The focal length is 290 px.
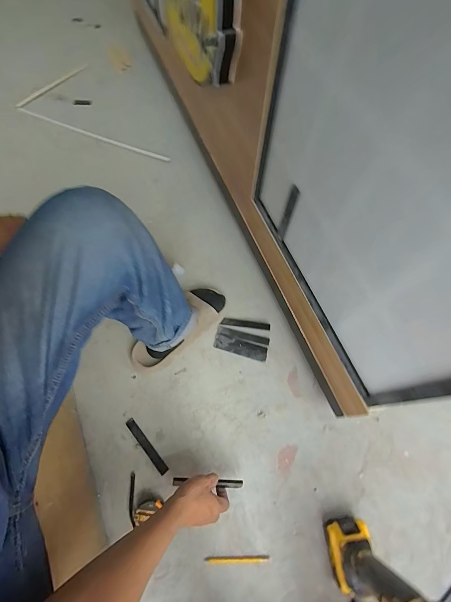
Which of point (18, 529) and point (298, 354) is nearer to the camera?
point (18, 529)

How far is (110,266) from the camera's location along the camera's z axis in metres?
0.342

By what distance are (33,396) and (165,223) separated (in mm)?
688

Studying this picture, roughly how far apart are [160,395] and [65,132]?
3.455ft

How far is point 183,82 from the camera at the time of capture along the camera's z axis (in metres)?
0.958

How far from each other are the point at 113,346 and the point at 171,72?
3.123 feet

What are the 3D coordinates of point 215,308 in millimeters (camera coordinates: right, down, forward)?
(-26, 20, 792)

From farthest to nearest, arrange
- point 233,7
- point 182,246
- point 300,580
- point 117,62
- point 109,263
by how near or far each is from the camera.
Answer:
point 117,62 > point 182,246 > point 300,580 > point 233,7 > point 109,263

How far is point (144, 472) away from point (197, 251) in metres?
0.610

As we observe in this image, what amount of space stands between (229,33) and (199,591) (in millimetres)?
1068

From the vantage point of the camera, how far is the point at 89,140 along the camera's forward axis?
43.09 inches

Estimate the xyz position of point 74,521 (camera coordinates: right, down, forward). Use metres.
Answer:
(-0.269, 0.391, 0.516)

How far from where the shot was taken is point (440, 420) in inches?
27.87

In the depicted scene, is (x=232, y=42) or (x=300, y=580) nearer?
(x=232, y=42)

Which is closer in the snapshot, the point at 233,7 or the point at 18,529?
the point at 18,529

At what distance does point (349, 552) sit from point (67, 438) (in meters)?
0.600

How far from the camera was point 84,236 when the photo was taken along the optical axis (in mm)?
318

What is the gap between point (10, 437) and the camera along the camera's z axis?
341 millimetres

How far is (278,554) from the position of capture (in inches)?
24.03

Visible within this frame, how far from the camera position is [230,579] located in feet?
1.930

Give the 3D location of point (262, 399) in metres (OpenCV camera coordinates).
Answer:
(0.096, 0.251, 0.743)

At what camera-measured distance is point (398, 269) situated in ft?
1.841

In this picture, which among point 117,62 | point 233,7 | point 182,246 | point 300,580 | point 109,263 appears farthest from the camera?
point 117,62
